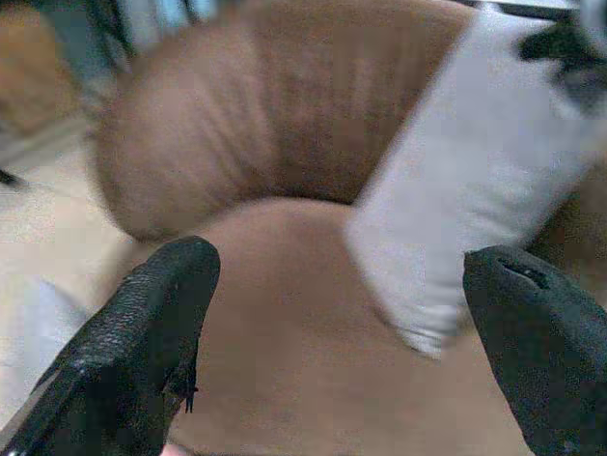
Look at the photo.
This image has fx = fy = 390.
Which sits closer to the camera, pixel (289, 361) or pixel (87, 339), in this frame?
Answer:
pixel (87, 339)
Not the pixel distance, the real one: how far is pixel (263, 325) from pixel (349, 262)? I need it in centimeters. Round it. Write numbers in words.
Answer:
eighteen centimetres
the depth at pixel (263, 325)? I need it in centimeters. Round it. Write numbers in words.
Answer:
fifty-four centimetres
